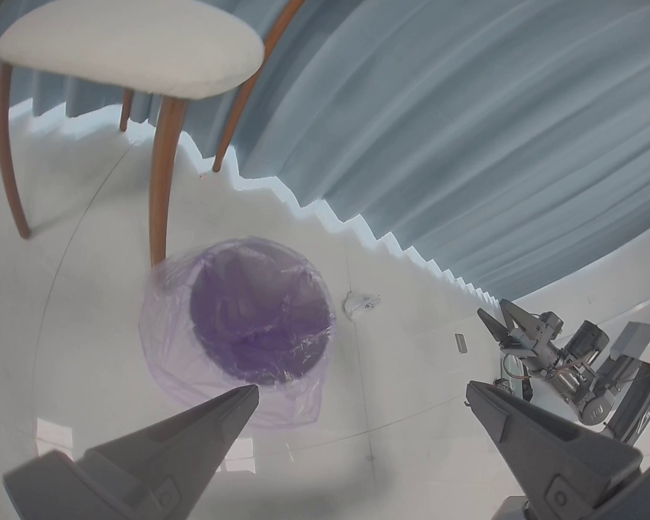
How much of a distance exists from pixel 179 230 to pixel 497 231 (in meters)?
1.32

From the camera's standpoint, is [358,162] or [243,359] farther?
[358,162]

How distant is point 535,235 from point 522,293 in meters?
1.19

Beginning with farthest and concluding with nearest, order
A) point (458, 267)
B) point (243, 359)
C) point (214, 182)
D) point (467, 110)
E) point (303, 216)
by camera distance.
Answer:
1. point (458, 267)
2. point (303, 216)
3. point (214, 182)
4. point (467, 110)
5. point (243, 359)

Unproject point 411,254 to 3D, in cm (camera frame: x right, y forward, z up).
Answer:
(47.0, 116.5, 3.7)

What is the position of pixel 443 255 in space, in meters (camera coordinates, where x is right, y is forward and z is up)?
(0.661, 1.149, 0.031)

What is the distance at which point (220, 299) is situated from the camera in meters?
0.33

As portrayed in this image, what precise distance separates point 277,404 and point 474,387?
0.27 metres

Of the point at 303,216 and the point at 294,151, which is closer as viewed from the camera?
the point at 294,151

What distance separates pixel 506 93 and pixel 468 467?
1474 mm

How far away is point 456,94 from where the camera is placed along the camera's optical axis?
0.47 meters

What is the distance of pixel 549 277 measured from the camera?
4.645 ft

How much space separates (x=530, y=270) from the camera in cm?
129.5

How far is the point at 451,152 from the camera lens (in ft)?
2.16

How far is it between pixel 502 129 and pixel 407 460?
114.2cm

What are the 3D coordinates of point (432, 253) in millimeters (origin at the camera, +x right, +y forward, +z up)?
(579, 1124, 43)

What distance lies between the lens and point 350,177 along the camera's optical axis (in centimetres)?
76.4

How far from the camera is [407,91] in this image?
44.4cm

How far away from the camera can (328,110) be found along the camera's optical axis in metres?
0.58

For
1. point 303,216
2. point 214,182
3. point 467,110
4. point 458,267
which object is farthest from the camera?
point 458,267

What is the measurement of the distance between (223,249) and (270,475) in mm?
473

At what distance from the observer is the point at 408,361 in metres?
0.76

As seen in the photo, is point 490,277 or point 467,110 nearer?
point 467,110
